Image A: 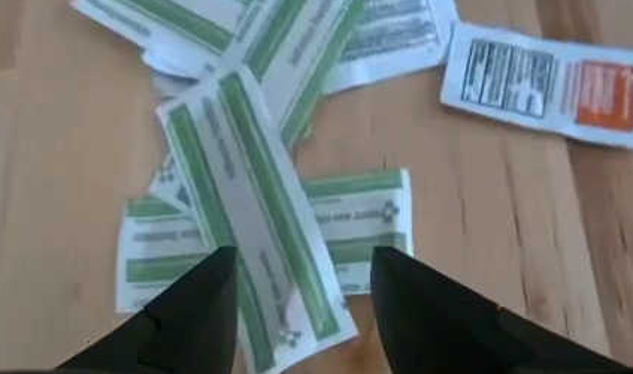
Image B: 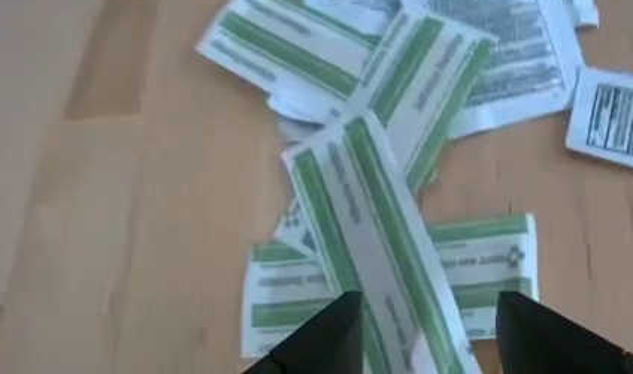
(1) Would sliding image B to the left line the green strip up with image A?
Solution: yes
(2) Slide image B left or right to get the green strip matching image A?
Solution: left
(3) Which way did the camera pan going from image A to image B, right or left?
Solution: left
